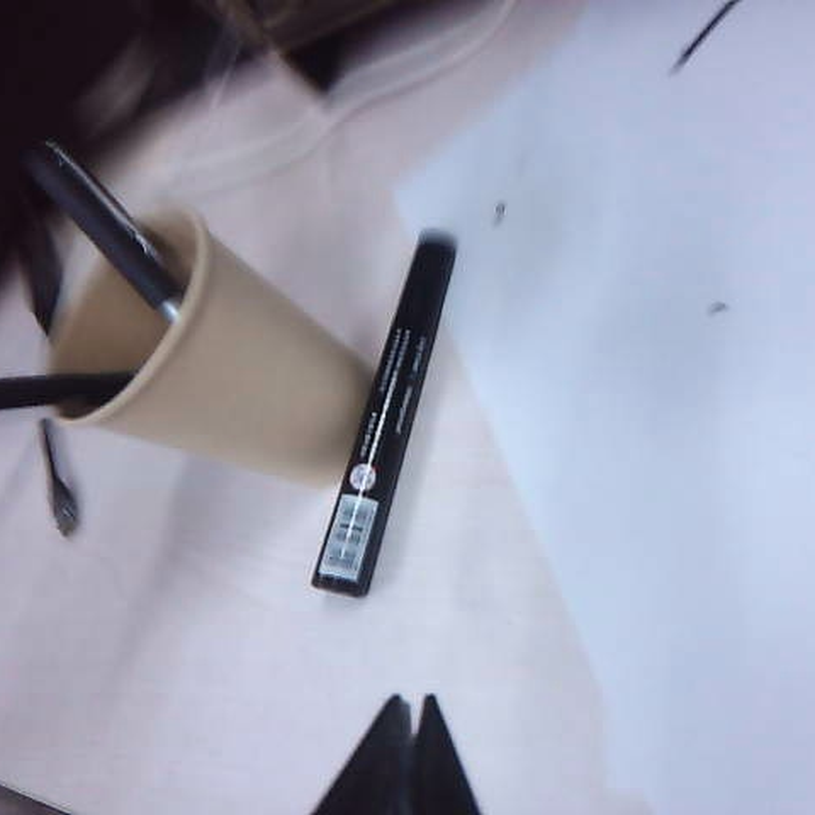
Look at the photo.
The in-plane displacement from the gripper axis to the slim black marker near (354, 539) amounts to 3.8cm to the left and 8.6cm down.
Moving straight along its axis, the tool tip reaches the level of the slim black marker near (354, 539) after 12.7cm.
